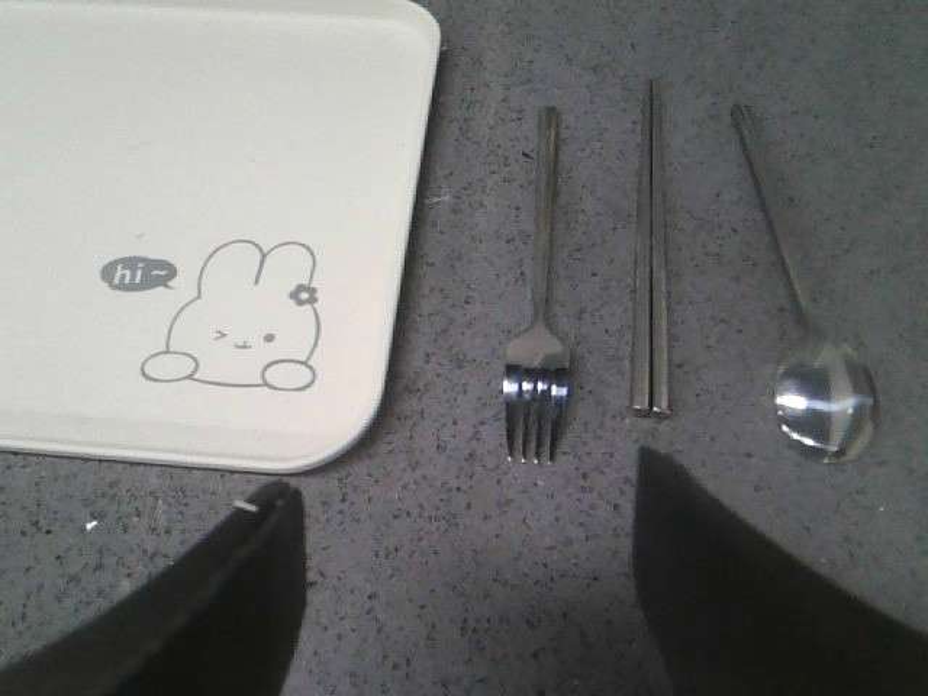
- If the photo were rotated 180 degrees, would the spoon at (822, 384) be to the right or left of the fork at (537, 383)?
A) right
B) left
- B
- Going left to right through the image, is the fork at (537, 383) the first of the fork at (537, 383) and the spoon at (822, 384) you would count?
A) yes
B) no
- A
- Of the two sideways gaps around the tray at (210, 158), is the gap to the left border the larger one?
A) yes
B) no
- B
- If only the right half of the picture were kept, would the part of the tray at (210, 158) be cropped out?
A) no
B) yes
- B
